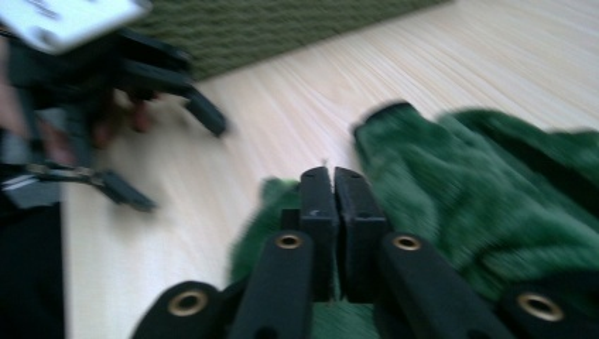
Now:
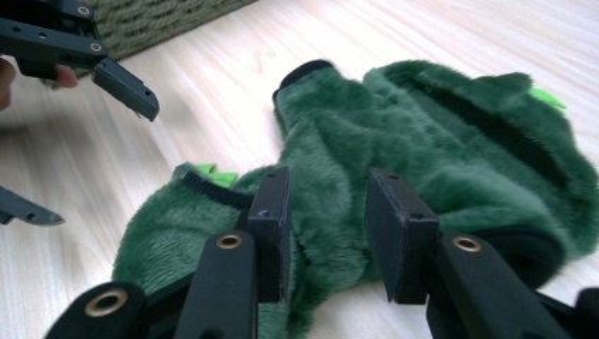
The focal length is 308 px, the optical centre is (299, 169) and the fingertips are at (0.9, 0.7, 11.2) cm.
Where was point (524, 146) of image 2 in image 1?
[597, 199]
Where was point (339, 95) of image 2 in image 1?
[423, 134]
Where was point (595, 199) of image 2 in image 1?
out of view
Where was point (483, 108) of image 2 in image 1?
[557, 160]
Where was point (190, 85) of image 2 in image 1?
[273, 107]
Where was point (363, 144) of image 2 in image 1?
[452, 178]
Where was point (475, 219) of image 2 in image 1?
[570, 258]
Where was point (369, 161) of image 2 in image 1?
[458, 193]
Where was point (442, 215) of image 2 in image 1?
[533, 249]
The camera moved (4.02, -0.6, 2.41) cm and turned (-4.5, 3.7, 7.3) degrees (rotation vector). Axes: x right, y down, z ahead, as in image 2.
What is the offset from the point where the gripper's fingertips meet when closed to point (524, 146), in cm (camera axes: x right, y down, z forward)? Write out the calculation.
In image 1: (597, 199)
Lens distortion: small
With the camera's turn undone = (597, 199) rotated by (4.5, -3.7, -7.3) degrees = (561, 139)
Shift in x = 561 - 524 = 37 px
Pixels from centre = 561 - 299 = 262 px
Depth = (focal length * move right - pixels from centre * move ahead) / shift = (308 * 4.02 - 262 * 2.41) / 37 = (1238.16 - 631.42) / 37 = 606.74 / 37 = 16.4 cm
Right of the camera ≈ 12.1 cm
Down from the camera ≈ -1.3 cm
From the fingertips = (right, down, depth) - fingertips = (12.1, -1.3, 16.4) - (0.9, 0.7, 11.2) = (11.2, -2.0, 5.2) cm
Would closing now pinch that exact spot? no
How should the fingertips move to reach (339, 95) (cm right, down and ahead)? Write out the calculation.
In image 1: (423, 134)
Lens distortion: small
With the camera's turn undone = (423, 134) rotated by (4.5, -3.7, -7.3) degrees = (395, 96)
Shift in x = 395 - 339 = 56 px
Pixels from centre = 395 - 299 = 96 px
Depth = (focal length * move right - pixels from centre * move ahead) / shift = (308 * 4.02 - 96 * 2.41) / 56 = (1238.16 - 231.36) / 56 = 1006.8 / 56 = 18.0 cm
Right of the camera = (x - centre x) * depth / focal length = (339 - 299) * 18.0 / 308 = 2.3 cm
Down from the camera = (y - centre y) * depth / focal length = (95 - 169) * 18.0 / 308 = -4.3 cm
From the fingertips = (right, down, depth) - fingertips = (2.3, -4.3, 18.0) - (0.9, 0.7, 11.2) = (1.4, -5.0, 6.8) cm
Would closing now pinch that exact spot? no
